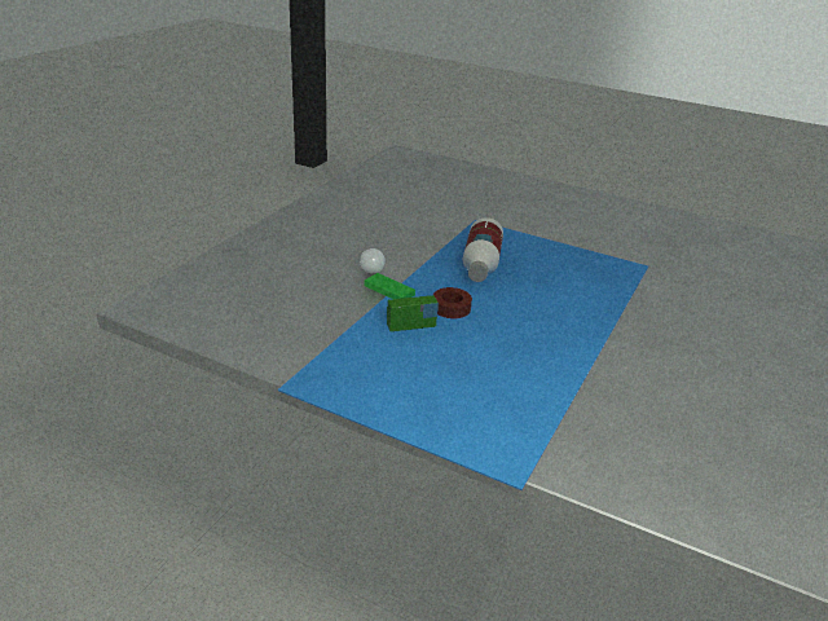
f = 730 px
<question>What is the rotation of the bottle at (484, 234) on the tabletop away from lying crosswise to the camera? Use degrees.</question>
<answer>80</answer>
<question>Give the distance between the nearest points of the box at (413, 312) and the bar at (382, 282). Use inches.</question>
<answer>2.0</answer>
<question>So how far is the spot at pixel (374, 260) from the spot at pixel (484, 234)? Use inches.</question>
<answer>7.2</answer>
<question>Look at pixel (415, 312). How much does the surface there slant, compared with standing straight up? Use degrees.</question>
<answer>1</answer>
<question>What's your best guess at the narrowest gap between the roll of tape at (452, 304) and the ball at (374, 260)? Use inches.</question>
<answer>4.4</answer>
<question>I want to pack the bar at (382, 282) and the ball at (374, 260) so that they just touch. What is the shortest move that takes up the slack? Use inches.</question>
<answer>0.3</answer>
